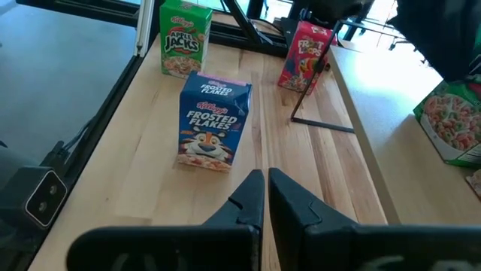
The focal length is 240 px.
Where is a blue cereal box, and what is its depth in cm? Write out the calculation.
Position in the image: (214, 96)
Endpoints: (179, 115), (242, 129)
Apparent size = sqrt((242 - 179)**2 + (129 - 115)**2) = 65 px
Actual size ~ 7.1 cm
Depth = focal length * actual size / apparent size = 240 * 7.1 / 65 = 26.2 cm
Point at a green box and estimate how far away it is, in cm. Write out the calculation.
Position in the image: (186, 17)
Endpoints: (160, 36), (207, 42)
Apparent size = sqrt((207 - 160)**2 + (42 - 36)**2) = 47 px
Actual size ~ 7.9 cm
Depth = focal length * actual size / apparent size = 240 * 7.9 / 47 = 40.3 cm
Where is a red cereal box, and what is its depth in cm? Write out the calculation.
Position in the image: (311, 37)
Endpoints: (293, 89), (315, 26)
Apparent size = sqrt((315 - 293)**2 + (89 - 26)**2) = 67 px
Actual size ~ 12.6 cm
Depth = focal length * actual size / apparent size = 240 * 12.6 / 67 = 45.1 cm
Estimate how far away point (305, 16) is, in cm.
49.9
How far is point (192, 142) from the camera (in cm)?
29.7
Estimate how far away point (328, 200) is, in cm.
34.2
